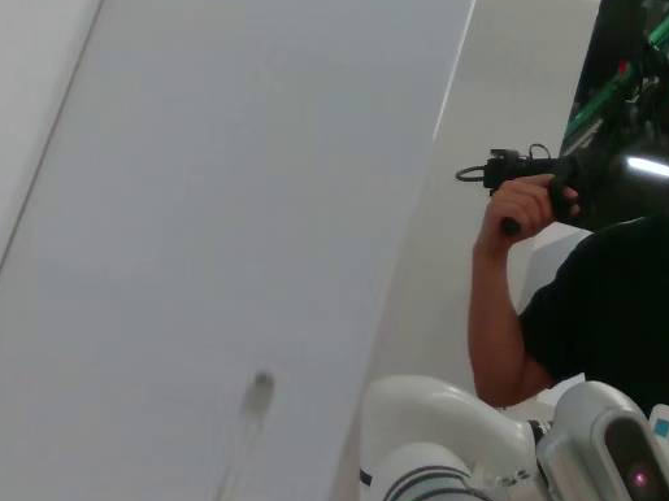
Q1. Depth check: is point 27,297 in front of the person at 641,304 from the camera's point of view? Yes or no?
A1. yes

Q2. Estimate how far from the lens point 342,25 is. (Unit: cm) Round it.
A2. Estimated at 80 cm.

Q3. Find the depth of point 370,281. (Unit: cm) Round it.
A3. Its depth is about 77 cm.

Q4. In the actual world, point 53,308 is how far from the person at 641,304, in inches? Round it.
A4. They're about 27 in apart.

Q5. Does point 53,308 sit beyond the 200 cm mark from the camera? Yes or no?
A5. no

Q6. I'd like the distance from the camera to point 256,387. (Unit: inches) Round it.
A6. Somewhere near 30 in.

